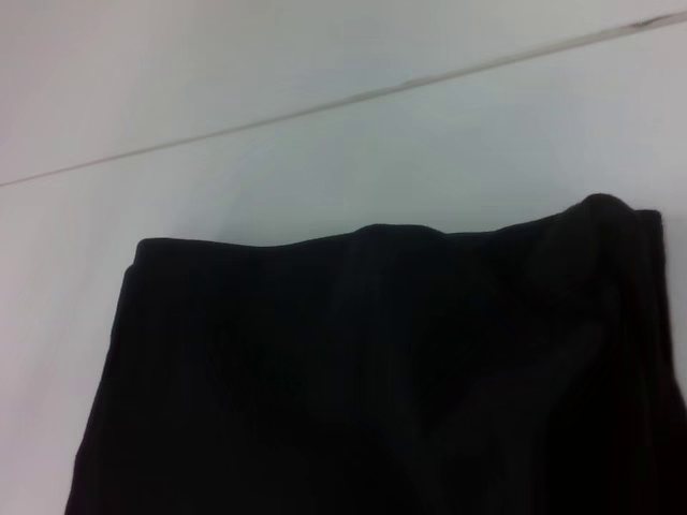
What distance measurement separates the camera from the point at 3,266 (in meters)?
0.477

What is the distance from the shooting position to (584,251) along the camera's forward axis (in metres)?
0.243

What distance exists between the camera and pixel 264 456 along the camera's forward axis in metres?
0.277

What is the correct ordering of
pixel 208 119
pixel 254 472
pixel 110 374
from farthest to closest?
pixel 208 119 > pixel 110 374 > pixel 254 472

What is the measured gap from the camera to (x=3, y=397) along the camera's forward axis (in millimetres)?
407

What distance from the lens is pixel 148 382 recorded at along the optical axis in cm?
31.9

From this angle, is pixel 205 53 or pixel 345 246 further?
pixel 205 53

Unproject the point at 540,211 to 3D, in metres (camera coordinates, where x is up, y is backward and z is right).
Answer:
(0.019, -0.268, 0.078)

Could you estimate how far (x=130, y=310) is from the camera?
0.340 meters

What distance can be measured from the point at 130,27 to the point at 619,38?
1.325 feet

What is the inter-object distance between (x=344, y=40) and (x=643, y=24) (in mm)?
169

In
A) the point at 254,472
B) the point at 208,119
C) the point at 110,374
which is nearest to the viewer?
the point at 254,472

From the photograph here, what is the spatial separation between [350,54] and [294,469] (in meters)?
0.233

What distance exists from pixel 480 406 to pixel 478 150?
0.120 m

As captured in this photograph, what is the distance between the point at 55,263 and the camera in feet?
1.454

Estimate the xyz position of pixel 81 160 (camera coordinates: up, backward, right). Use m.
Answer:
(0.074, -0.487, -0.200)

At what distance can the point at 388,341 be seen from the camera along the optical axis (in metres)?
0.268

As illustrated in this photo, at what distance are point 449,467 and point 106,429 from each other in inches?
6.81

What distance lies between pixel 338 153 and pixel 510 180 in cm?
10.1

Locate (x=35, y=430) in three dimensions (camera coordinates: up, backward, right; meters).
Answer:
(-0.098, -0.376, -0.180)

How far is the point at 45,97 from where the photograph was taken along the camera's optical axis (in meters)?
0.567

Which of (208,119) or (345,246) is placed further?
(208,119)

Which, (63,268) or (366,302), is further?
(63,268)
